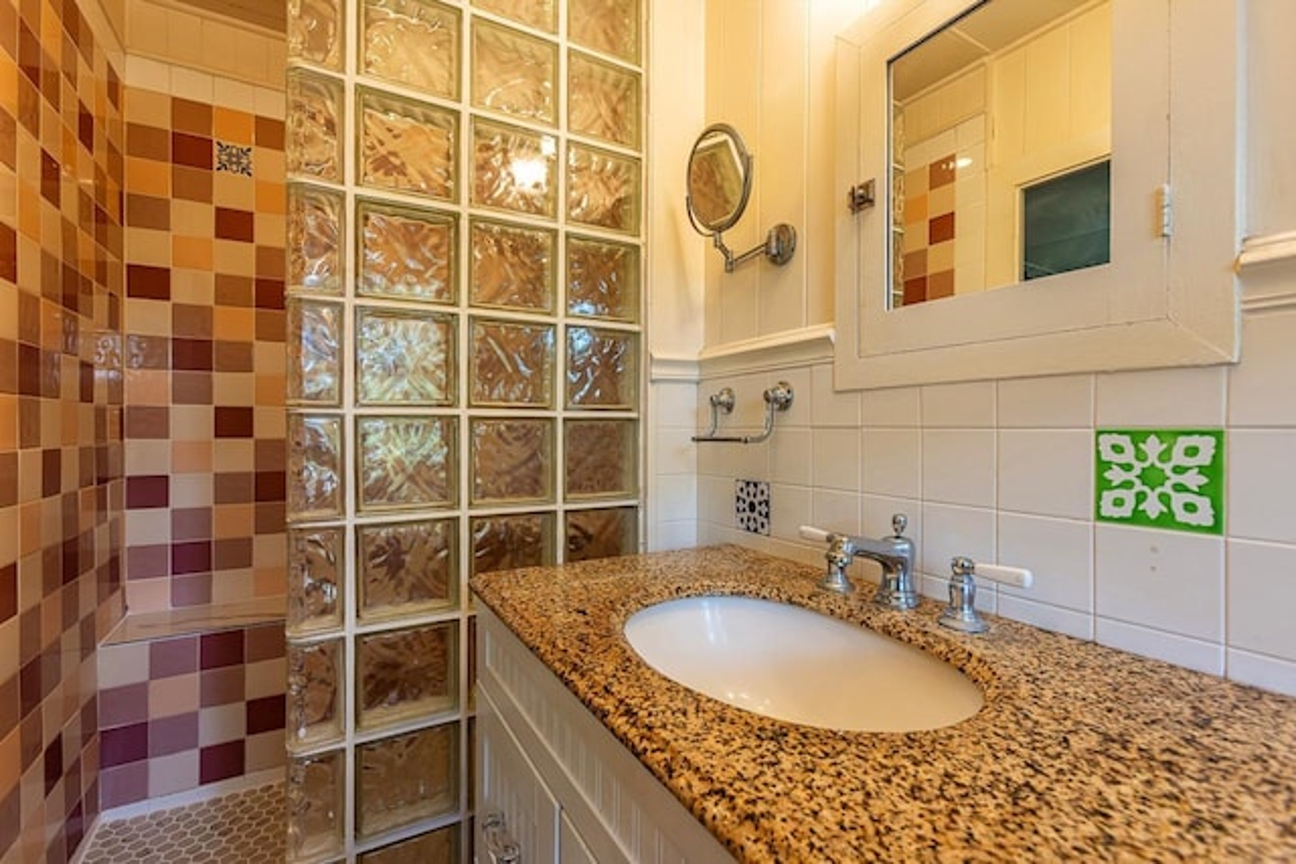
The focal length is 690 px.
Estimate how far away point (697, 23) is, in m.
1.400
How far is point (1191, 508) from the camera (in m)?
0.718
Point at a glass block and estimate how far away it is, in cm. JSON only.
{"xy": [314, 693], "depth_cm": 108.7}
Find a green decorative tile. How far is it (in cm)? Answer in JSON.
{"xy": [1161, 478], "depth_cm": 73.5}
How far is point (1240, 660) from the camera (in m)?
0.687
